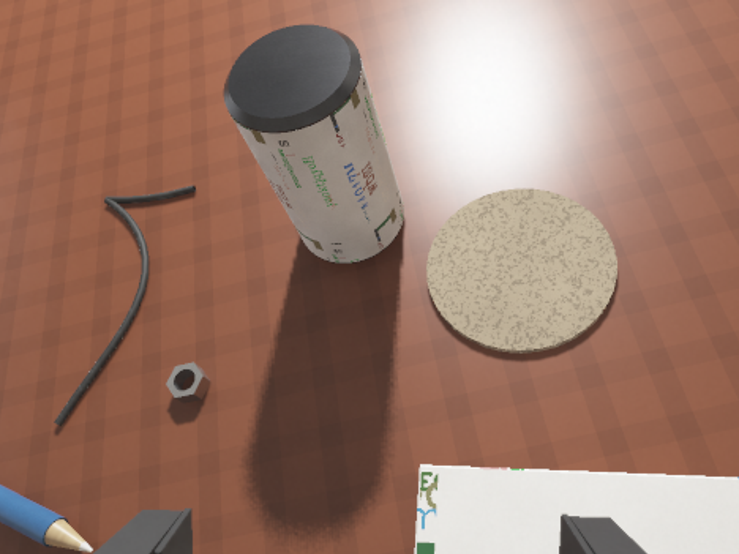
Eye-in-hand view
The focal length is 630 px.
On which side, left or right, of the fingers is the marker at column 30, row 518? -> left
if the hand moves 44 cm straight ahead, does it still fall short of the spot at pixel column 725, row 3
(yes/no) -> No
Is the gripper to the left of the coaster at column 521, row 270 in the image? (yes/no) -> Yes
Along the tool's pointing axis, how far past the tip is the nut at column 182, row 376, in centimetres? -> 24.8
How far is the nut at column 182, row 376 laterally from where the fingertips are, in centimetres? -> left by 11.4
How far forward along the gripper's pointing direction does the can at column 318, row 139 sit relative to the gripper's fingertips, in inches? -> 7.2
